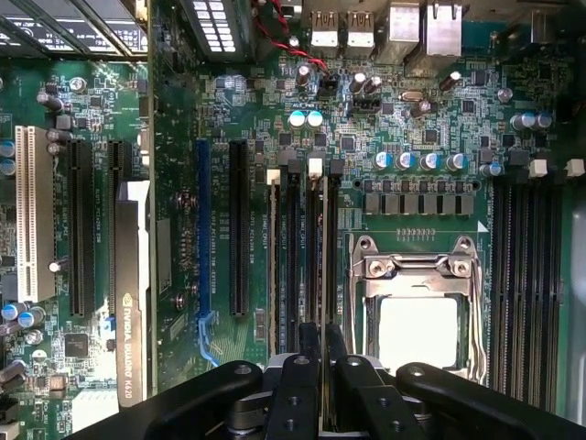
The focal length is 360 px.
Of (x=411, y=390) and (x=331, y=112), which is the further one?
(x=331, y=112)

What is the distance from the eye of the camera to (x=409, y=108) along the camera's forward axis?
195 mm

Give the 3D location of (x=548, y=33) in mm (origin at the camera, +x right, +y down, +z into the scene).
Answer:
(125, -93, 173)

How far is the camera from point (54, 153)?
6.96 inches

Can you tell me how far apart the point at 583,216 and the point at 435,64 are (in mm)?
119

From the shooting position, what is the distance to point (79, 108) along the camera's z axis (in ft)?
0.613

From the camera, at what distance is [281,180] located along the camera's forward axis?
18.5cm

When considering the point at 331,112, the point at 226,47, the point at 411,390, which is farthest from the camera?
the point at 331,112

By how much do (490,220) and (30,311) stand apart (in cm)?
24.8

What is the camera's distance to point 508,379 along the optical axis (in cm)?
20.0

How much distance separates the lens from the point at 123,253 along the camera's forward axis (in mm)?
122

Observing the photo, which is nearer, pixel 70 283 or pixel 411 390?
pixel 411 390

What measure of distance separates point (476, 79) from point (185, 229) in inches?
6.79

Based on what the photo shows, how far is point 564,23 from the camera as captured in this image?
18.2cm

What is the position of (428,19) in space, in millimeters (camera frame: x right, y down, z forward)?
(63, -94, 164)

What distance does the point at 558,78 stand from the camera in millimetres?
199

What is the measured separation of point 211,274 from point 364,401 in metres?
0.125

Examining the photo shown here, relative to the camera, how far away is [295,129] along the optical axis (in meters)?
0.192

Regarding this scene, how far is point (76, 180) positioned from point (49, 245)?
0.036 meters

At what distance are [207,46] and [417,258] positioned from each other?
152mm

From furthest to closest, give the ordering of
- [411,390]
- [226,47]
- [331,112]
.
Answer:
1. [331,112]
2. [226,47]
3. [411,390]

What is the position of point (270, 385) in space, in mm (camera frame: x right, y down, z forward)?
(-6, 46, 102)
